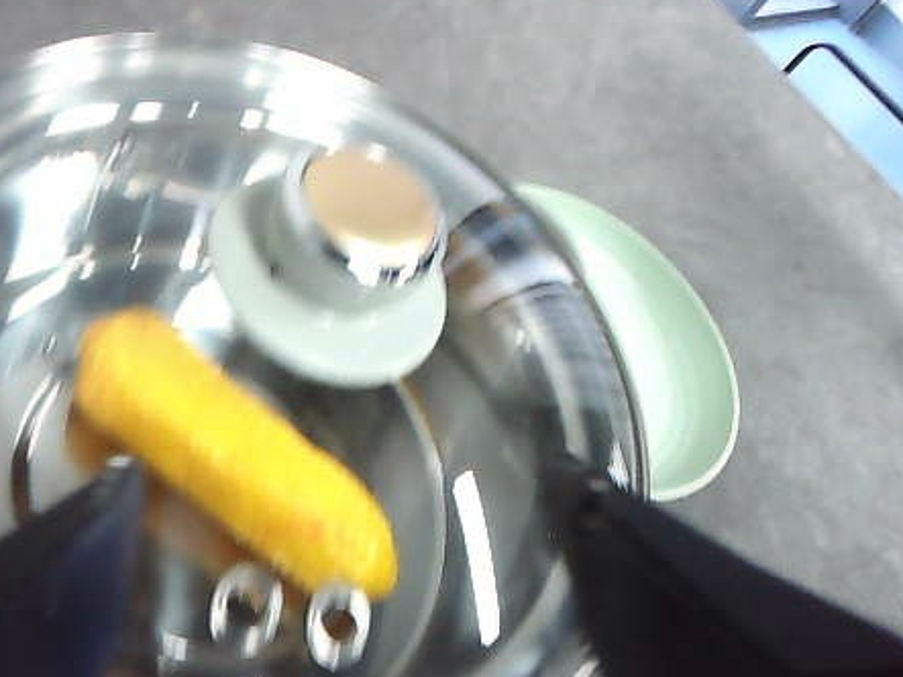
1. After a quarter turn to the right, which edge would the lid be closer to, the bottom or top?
top
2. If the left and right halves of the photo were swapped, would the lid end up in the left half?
no
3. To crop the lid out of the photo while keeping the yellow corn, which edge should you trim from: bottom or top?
top
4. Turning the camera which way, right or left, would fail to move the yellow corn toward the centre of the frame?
right
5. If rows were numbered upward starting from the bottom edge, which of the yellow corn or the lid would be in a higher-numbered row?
the lid
